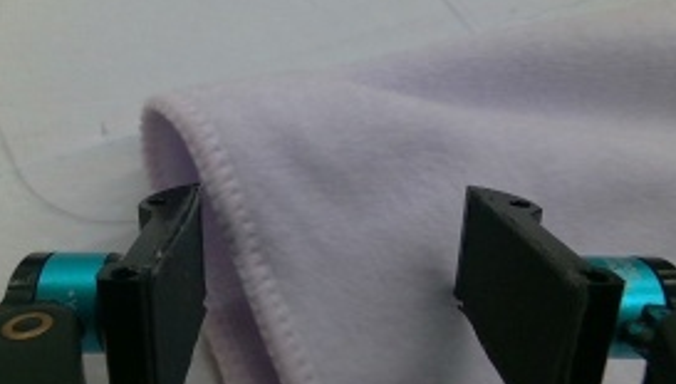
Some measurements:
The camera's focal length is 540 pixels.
estimated depth of the towel at (449, 189): 0.123 m
closer one (the surface at (286, 256), the surface at (506, 105)): the surface at (286, 256)
3D distance between the surface at (147, 365) and the towel at (449, 189): 0.078 m
depth diff the surface at (555, 201) - the surface at (412, 229): 0.025 m
